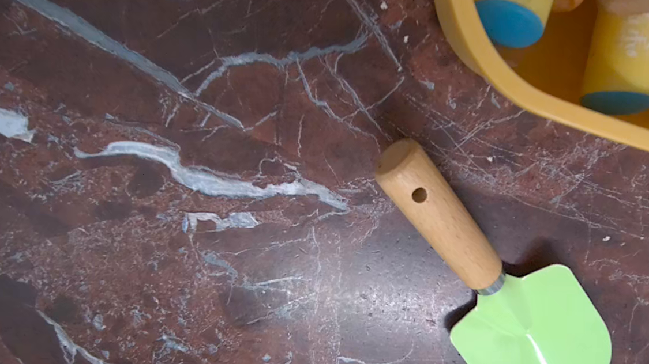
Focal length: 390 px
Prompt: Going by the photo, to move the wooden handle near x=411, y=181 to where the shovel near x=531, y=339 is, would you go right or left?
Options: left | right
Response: right

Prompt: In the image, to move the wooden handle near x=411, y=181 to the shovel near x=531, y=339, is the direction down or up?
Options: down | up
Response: down

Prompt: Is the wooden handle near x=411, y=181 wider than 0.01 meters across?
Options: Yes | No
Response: Yes

